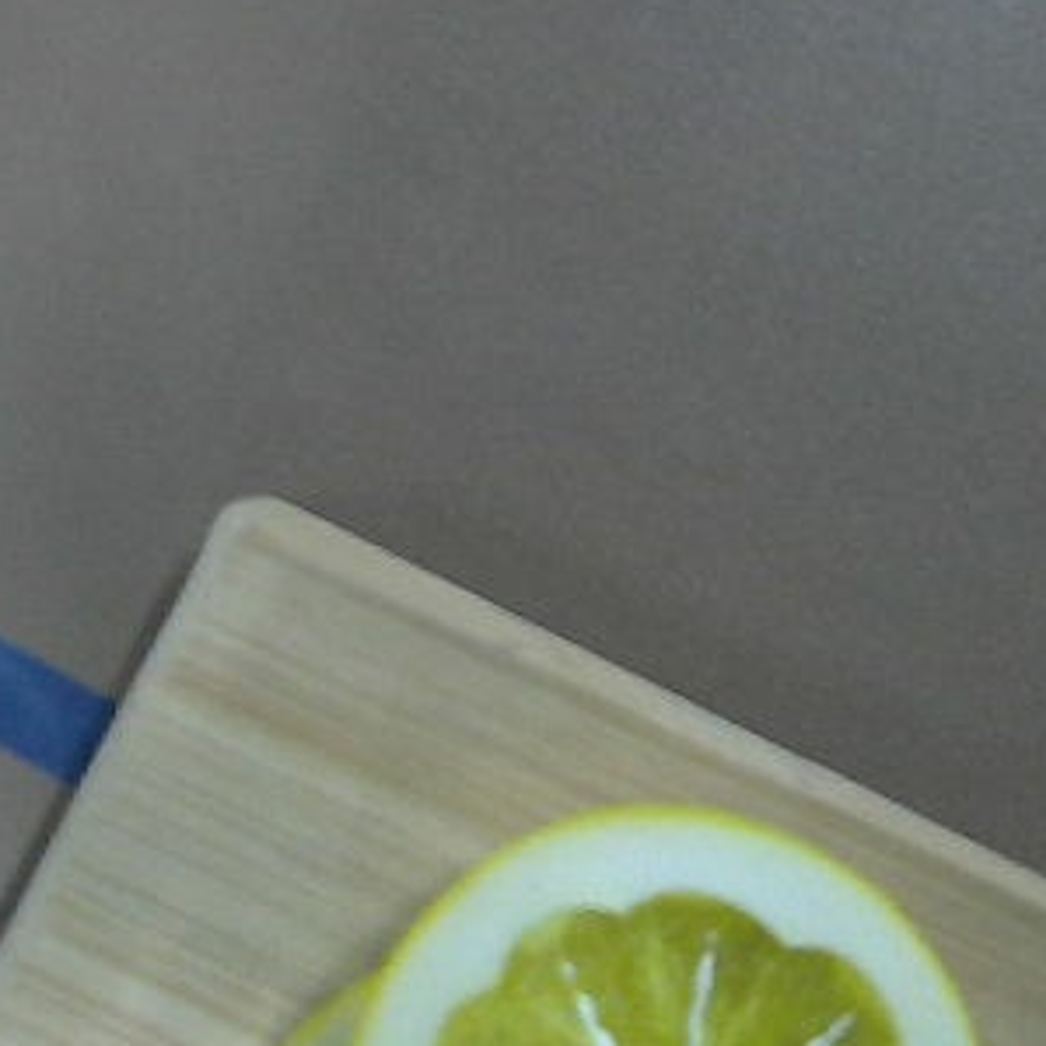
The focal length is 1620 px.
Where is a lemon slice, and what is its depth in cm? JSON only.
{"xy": [641, 970], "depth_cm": 12.8}
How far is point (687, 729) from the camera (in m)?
0.162
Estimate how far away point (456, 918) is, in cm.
13.0
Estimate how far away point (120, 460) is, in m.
0.180
